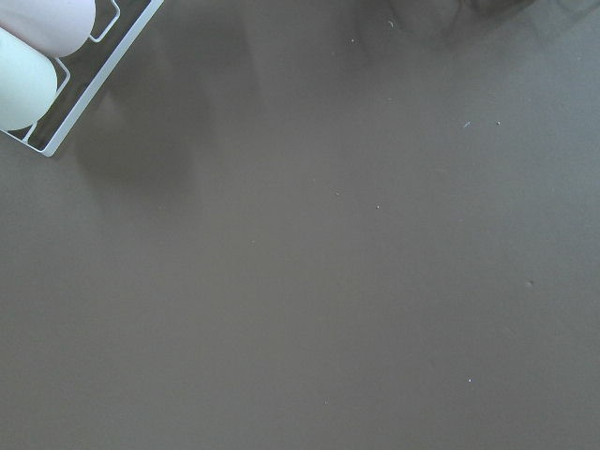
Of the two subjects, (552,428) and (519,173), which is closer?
(552,428)

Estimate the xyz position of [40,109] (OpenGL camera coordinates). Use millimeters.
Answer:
(-215, 98, -360)

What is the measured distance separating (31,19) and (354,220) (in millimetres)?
315

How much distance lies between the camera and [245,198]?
1.409 ft

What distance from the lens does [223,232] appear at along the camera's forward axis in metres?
0.42

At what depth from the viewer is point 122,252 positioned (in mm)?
421

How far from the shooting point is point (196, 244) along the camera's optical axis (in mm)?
421

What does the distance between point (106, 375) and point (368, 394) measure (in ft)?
0.79

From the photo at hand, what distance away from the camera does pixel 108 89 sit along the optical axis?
0.45 metres

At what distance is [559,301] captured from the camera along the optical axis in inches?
16.03

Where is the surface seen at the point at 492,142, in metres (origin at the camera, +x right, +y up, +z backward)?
(0.192, 0.085, -0.437)

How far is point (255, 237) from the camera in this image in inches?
16.61

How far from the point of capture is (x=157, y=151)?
1.441 ft

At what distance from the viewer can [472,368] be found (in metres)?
0.40

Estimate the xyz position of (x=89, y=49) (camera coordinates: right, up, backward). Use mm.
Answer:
(-221, 187, -456)

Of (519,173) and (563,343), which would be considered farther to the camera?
(519,173)

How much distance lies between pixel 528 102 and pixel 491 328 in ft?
0.76

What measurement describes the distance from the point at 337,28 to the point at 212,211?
23.5 centimetres

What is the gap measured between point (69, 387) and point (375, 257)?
0.31 m

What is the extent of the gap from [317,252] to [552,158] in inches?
9.95

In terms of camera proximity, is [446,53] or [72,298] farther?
[446,53]
